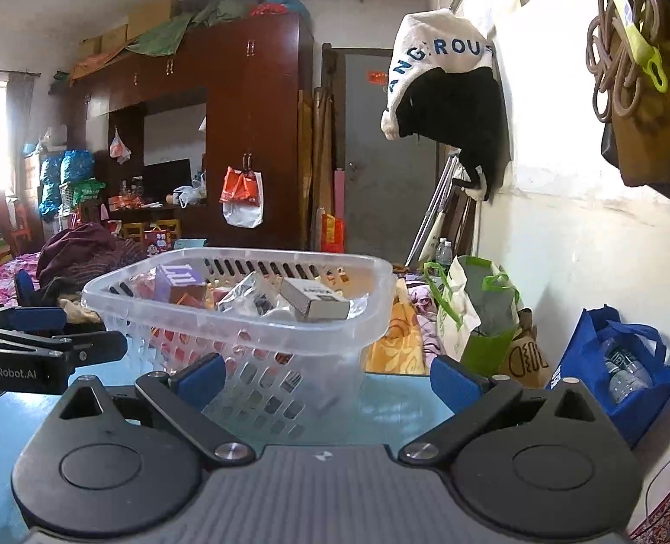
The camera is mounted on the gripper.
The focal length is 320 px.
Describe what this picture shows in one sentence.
A robotic gripper faces a translucent plastic basket of small boxes and packets on a light blue table, in a cluttered room with a dark wooden cabinet, a grey door and several bags.

What's the camera's distance to point (x=389, y=127)?
114.5 centimeters

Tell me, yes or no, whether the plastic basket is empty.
No, it has items in it.

Hey, which is nearer the camera, the grey box seen at (x=314, y=298) or the light blue table seen at (x=398, y=407)?
the grey box

Please tell me whether point (x=545, y=231) or point (x=287, y=29) is farther from the camera.
point (x=287, y=29)

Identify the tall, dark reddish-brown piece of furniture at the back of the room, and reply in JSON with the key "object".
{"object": "wooden cabinet"}

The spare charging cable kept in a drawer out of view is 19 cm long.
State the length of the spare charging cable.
The spare charging cable is 19 cm long.

Tell me by how much point (x=142, y=88) is farther from the camera than point (x=289, y=439).
197.2 centimeters

